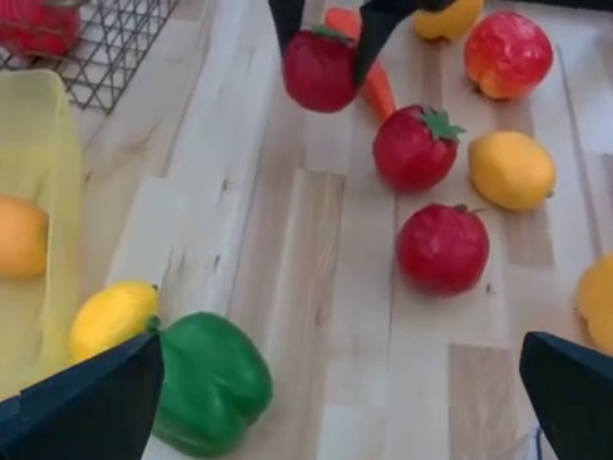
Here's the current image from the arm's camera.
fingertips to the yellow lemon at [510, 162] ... 0.333 meters.
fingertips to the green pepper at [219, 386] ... 0.175 meters.
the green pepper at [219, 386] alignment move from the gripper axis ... 0.054 meters left; 0.095 meters down.
